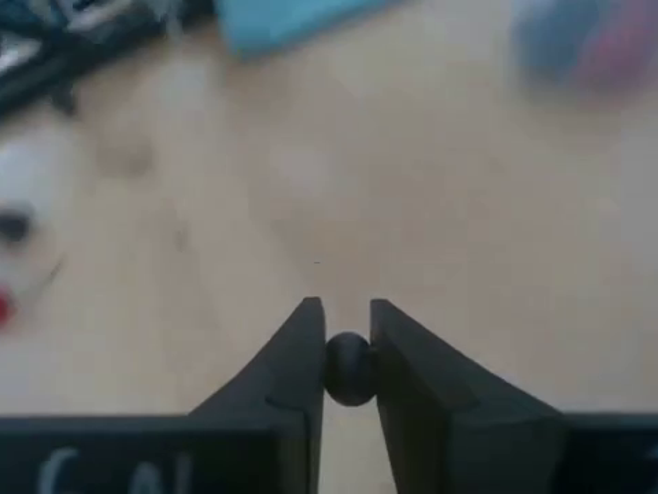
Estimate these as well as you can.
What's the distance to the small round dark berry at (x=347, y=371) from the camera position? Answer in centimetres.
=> 9.4 centimetres
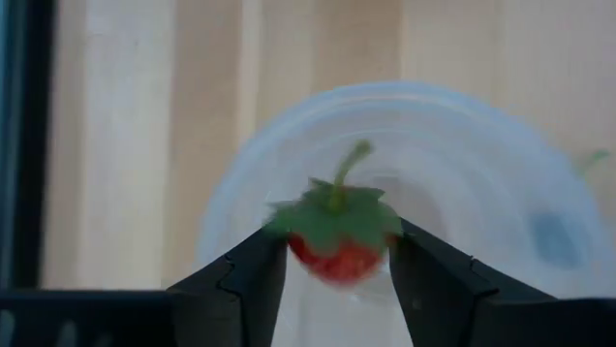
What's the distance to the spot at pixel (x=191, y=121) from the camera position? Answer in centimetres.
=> 19.3 centimetres
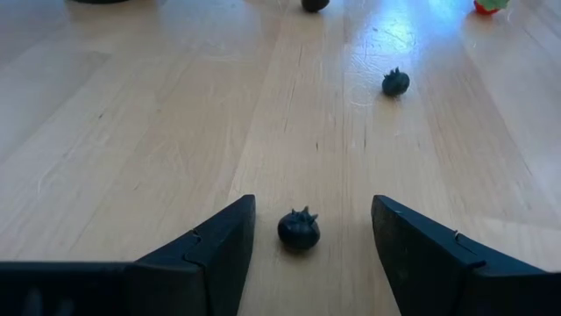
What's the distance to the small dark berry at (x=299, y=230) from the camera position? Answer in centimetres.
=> 10.0 centimetres
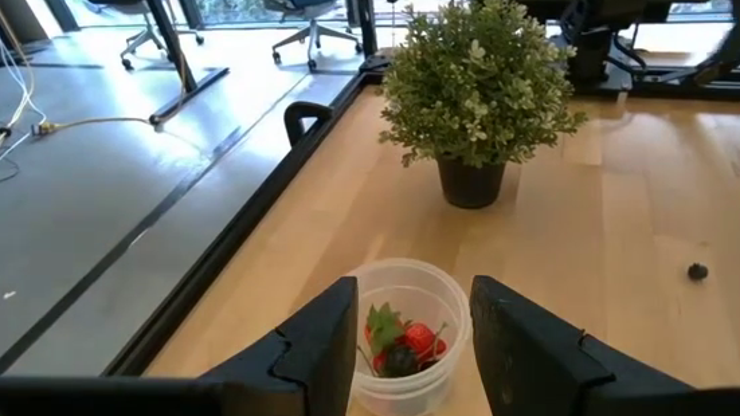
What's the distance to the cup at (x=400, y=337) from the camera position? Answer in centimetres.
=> 33.8 centimetres
